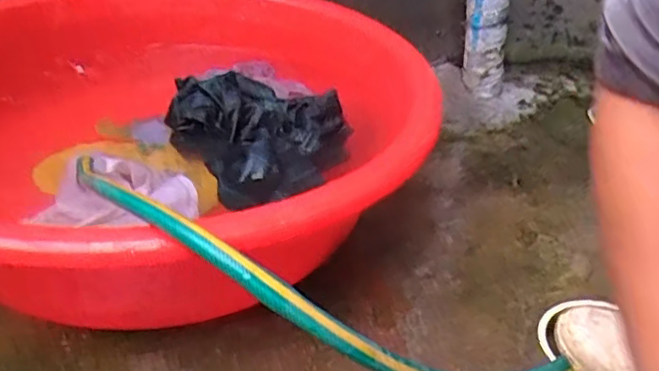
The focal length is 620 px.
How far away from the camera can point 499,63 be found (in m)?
1.058

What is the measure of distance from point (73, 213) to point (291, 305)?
296mm

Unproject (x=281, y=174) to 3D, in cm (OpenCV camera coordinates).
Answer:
(-4.8, -1.1, 61.1)

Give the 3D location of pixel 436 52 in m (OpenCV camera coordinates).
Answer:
(0.191, -0.239, 1.150)

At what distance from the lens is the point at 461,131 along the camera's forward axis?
3.308 feet

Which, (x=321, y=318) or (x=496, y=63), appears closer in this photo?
(x=321, y=318)

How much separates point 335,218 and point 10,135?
0.648 metres

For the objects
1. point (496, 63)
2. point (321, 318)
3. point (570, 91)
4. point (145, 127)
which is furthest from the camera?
point (570, 91)

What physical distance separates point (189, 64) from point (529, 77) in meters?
0.600

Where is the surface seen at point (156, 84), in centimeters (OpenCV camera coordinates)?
(-28.9, -16.8, 102.7)

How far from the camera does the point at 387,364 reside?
0.439m

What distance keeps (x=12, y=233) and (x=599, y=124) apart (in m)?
0.384

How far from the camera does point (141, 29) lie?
0.922 m

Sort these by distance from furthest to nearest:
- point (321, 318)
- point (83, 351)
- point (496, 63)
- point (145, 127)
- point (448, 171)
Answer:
point (496, 63) > point (448, 171) > point (145, 127) > point (83, 351) > point (321, 318)

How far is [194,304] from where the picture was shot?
56.9 cm

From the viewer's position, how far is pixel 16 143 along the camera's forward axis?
94.3 cm

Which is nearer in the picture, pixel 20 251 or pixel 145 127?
pixel 20 251

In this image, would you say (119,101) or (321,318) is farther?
(119,101)

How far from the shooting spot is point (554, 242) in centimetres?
77.7

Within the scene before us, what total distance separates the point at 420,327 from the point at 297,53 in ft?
1.518

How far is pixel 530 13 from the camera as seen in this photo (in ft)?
3.756

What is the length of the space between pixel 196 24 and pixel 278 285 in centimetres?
64.9

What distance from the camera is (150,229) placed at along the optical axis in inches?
17.54
